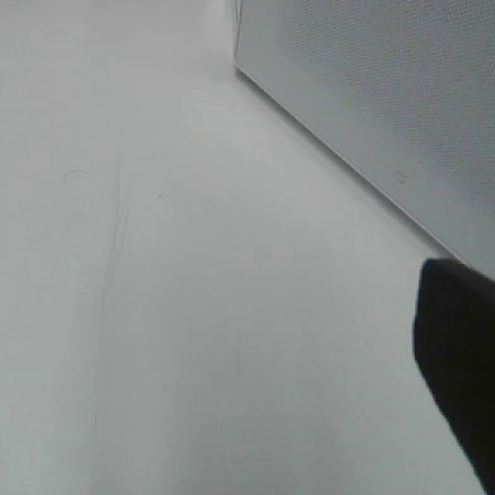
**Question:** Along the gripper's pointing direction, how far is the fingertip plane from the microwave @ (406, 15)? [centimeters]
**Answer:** roughly 26.8 cm

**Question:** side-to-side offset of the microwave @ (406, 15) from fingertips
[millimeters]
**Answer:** 142 mm right

